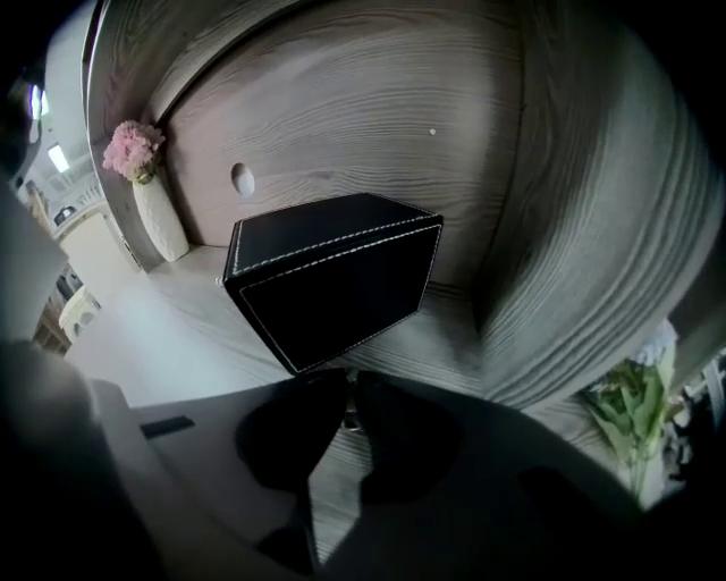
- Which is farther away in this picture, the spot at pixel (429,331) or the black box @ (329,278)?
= spot at pixel (429,331)
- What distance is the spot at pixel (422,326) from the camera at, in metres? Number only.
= 0.138
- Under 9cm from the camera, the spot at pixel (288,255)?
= Yep.
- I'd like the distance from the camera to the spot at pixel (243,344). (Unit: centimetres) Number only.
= 13.1
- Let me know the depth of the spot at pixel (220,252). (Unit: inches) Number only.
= 10.6
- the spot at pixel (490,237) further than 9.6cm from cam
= Yep.
